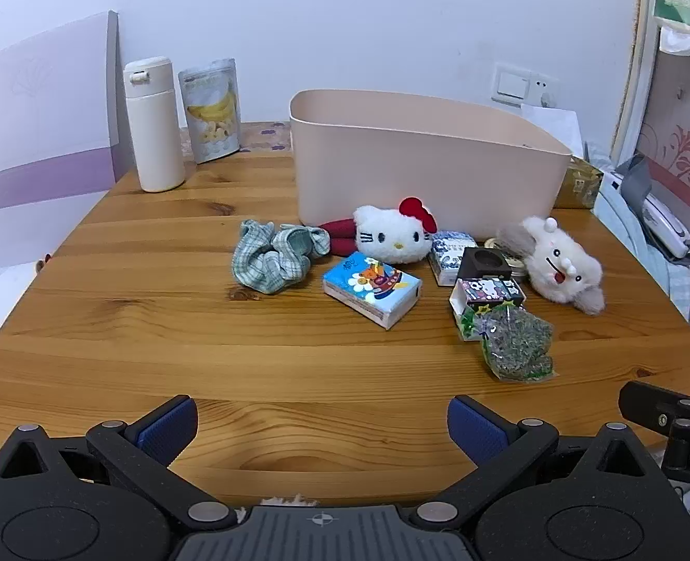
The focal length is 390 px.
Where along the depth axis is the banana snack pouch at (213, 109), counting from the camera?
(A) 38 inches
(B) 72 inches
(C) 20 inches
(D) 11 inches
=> (C)
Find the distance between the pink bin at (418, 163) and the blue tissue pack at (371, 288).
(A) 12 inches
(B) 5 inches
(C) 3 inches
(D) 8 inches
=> (B)
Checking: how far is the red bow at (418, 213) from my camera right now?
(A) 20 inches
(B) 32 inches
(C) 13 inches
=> (C)
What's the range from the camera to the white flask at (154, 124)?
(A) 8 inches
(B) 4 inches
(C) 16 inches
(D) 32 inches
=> (C)
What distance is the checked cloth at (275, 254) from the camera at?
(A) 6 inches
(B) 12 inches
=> (B)
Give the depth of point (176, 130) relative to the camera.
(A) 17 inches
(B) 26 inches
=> (A)
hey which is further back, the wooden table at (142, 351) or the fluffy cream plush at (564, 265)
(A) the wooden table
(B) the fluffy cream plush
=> (B)
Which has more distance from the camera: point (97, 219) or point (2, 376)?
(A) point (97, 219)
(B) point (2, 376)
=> (A)
